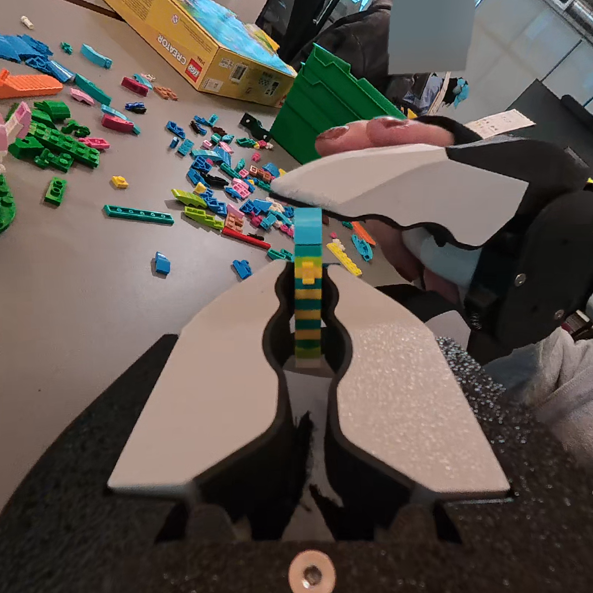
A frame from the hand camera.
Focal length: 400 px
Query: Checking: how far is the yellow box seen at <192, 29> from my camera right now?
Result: It's 19.6 inches away.
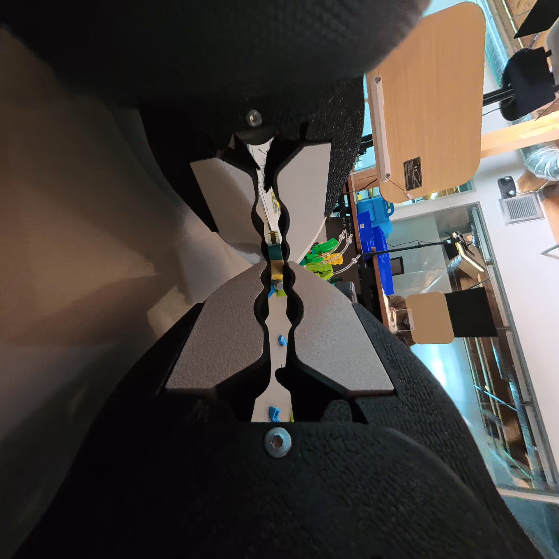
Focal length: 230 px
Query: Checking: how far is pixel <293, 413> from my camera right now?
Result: It's 9.9 inches away.
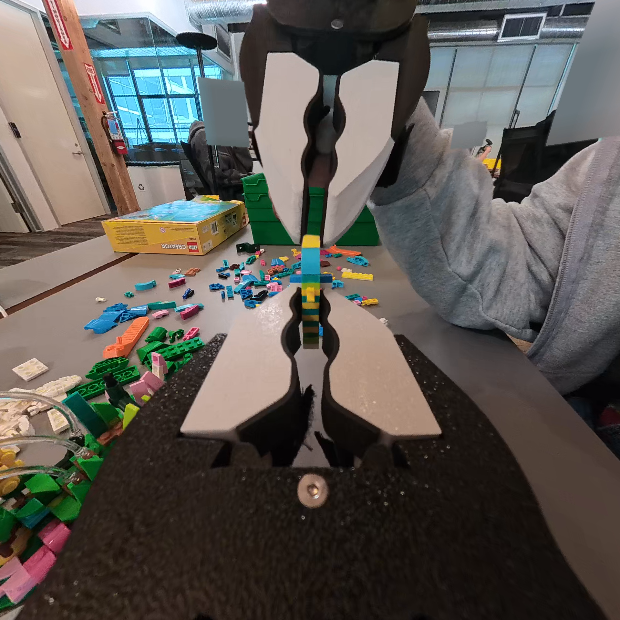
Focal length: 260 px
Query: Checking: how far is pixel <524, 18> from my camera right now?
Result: It's 176.0 inches away.
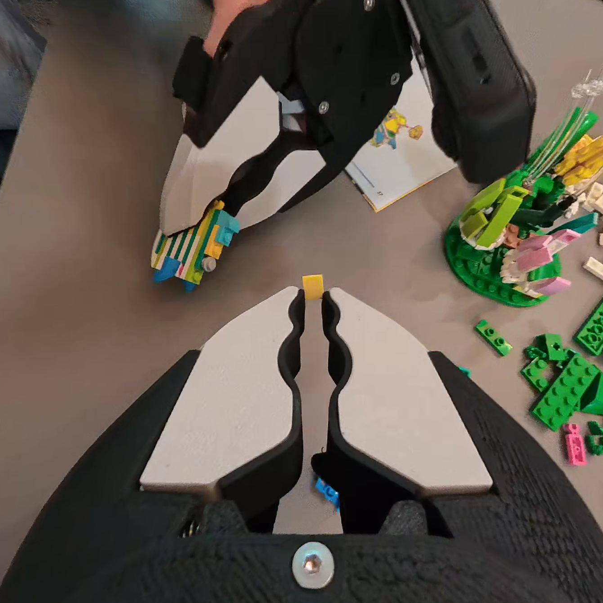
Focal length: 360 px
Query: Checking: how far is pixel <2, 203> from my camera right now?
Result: It's 8.6 inches away.
